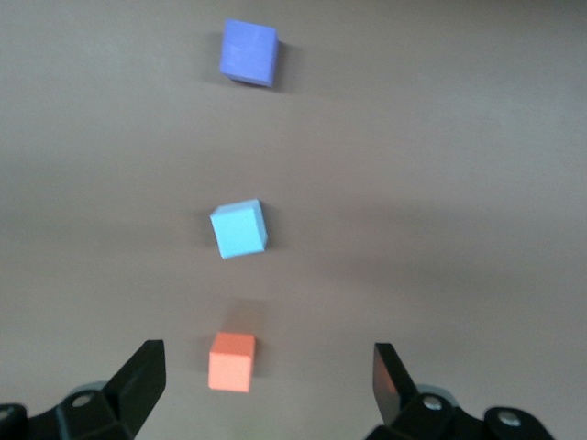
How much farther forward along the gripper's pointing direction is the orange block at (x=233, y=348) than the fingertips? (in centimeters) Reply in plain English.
About 36.9 cm, forward only.
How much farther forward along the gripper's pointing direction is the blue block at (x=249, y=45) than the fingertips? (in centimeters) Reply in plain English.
About 28.5 cm, forward only.
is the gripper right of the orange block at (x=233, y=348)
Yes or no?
Yes.
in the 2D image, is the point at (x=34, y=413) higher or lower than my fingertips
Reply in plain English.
The point at (x=34, y=413) is lower in the 2D image.
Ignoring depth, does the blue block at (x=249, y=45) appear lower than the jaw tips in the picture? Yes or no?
No.
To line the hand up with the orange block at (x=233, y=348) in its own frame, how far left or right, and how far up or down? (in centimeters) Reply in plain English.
Shift 8.3 cm to the left and 18.2 cm down.
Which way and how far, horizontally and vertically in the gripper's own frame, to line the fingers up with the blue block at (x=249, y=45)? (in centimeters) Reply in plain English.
The in-plane displacement from the gripper axis to the blue block at (x=249, y=45) amounts to 4.1 cm to the left and 23.8 cm up.
